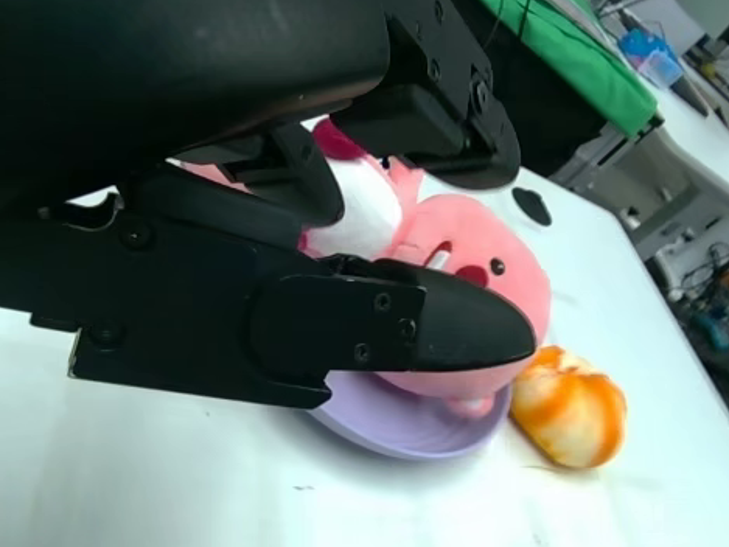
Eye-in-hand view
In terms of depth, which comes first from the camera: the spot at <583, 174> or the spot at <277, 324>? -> The spot at <277, 324>.
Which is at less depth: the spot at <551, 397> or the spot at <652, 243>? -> The spot at <551, 397>.
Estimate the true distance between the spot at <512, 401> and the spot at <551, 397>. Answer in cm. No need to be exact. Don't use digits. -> Three centimetres.
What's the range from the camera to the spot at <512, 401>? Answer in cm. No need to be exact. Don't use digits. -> Forty-four centimetres.
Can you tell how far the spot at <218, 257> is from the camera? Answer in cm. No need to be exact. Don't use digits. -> Nine centimetres.
